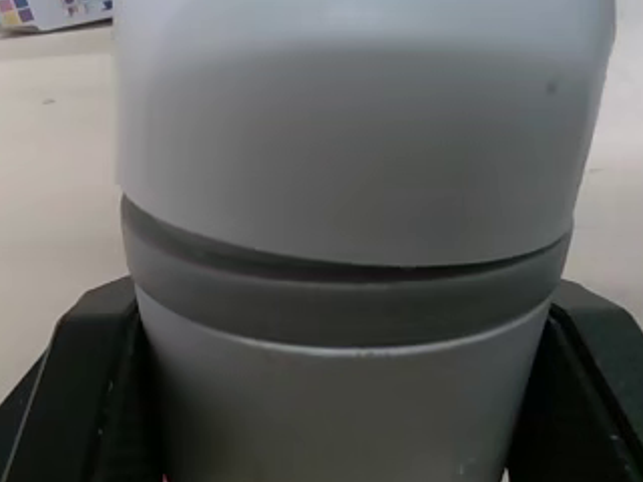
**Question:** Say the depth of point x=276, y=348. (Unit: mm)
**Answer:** 66 millimetres

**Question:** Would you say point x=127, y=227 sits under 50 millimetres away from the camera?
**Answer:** no

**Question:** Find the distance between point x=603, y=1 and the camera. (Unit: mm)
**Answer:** 68 millimetres

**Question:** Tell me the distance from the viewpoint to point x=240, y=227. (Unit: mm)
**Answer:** 62 millimetres

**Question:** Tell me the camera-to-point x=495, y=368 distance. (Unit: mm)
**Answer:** 72 millimetres

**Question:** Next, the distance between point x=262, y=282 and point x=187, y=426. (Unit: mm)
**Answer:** 21 millimetres

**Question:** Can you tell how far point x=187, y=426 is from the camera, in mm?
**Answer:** 77 millimetres

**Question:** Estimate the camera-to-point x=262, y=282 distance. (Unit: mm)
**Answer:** 63 millimetres

